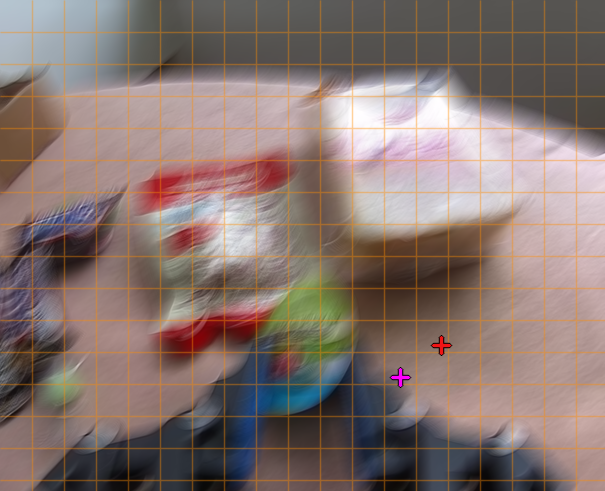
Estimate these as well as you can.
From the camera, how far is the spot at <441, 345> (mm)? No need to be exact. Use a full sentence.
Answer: Relative to the camera, the spot at <441, 345> sits at a depth of 127 mm.
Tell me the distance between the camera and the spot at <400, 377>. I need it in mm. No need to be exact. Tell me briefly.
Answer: The spot at <400, 377> sits 121 mm from the camera.
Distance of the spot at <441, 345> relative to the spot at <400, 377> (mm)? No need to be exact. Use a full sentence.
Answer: Measured point to point, the spot at <400, 377> and the spot at <441, 345> are 23 mm apart.
